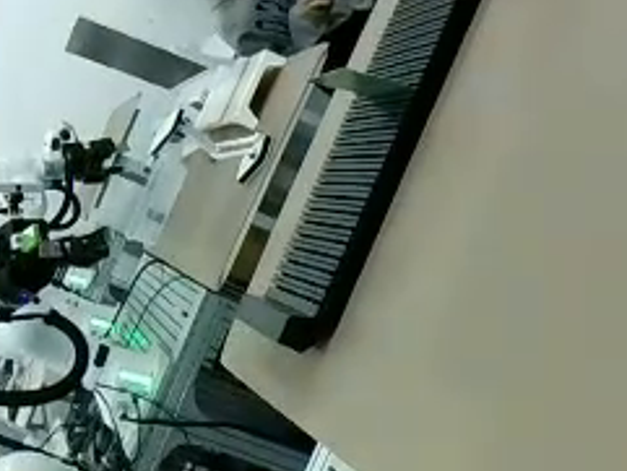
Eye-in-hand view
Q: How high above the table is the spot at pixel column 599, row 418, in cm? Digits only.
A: 0.0
